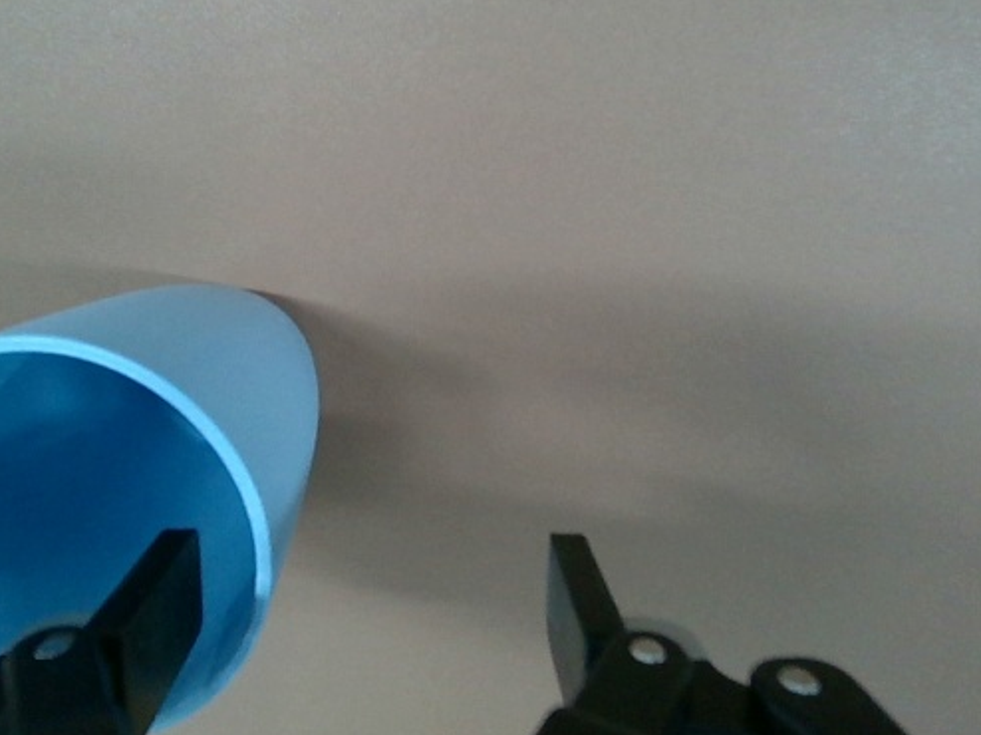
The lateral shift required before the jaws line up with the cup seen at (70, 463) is 8 cm left.
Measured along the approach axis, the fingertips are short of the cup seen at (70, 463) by 3 cm.
